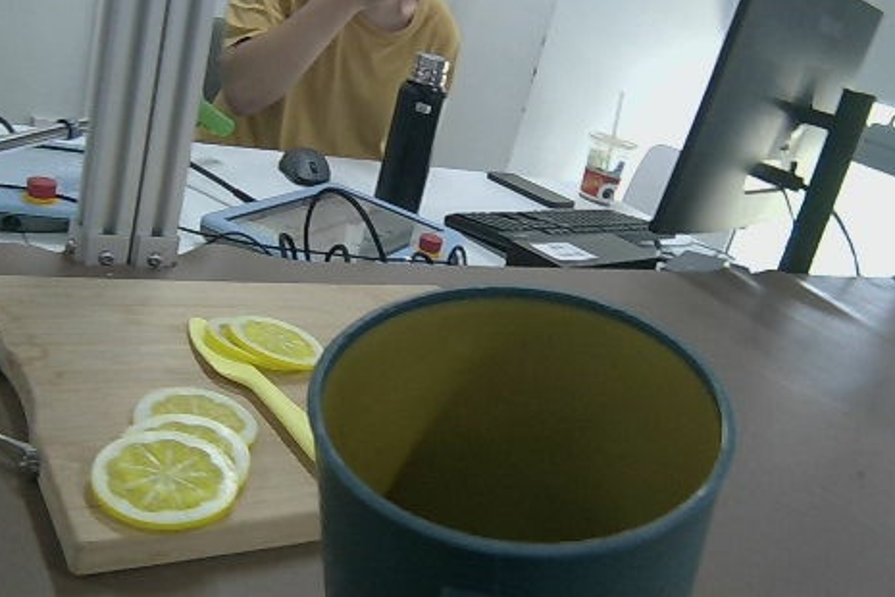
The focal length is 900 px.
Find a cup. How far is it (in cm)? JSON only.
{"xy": [553, 557], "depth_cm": 13.7}
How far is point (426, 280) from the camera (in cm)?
74.8
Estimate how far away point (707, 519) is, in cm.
15.2
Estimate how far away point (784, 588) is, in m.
0.460
